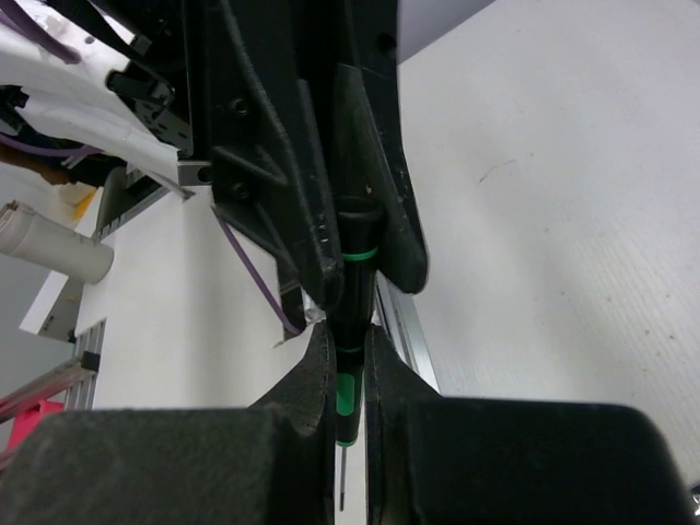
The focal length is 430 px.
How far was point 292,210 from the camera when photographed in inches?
5.06

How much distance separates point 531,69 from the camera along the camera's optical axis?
49.2 cm

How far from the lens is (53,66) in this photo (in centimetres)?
29.5

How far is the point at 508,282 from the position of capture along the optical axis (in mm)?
404

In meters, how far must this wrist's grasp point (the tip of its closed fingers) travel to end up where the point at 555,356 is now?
0.273

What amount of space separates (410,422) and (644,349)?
0.358 metres

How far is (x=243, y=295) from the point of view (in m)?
0.592

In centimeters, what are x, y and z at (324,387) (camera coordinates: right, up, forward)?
(-0.7, -2.6, 9.2)

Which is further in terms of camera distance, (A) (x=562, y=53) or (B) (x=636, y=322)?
(A) (x=562, y=53)

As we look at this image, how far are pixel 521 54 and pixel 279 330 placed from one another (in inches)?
17.45

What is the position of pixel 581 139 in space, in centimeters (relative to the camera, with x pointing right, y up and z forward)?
(22.4, 12.5, 42.3)

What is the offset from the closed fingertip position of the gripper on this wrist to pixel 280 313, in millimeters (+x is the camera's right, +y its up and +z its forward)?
(-92, -37, 392)

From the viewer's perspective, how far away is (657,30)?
0.427 meters

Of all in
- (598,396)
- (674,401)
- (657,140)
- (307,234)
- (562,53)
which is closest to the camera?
(307,234)

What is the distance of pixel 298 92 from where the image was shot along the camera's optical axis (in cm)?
12.4

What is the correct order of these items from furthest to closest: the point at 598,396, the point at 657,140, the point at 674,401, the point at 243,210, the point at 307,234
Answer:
the point at 657,140 > the point at 598,396 > the point at 674,401 > the point at 243,210 > the point at 307,234

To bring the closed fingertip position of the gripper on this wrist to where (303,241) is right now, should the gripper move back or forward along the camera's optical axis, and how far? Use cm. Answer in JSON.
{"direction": "back", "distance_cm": 2.4}

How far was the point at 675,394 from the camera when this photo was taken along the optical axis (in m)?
0.304

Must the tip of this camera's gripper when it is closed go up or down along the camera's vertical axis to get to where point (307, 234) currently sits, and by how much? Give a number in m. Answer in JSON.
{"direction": "up", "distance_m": 0.032}

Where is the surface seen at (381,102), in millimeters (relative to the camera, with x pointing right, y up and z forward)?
(8, 51, 133)

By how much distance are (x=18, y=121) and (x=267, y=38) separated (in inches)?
15.42

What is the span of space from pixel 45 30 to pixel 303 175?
298mm

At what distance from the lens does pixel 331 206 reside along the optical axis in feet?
0.389

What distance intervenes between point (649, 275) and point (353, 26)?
32.7 centimetres

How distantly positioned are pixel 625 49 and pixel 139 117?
46.6 centimetres

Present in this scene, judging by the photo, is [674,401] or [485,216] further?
[485,216]

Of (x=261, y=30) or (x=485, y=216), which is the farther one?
(x=485, y=216)
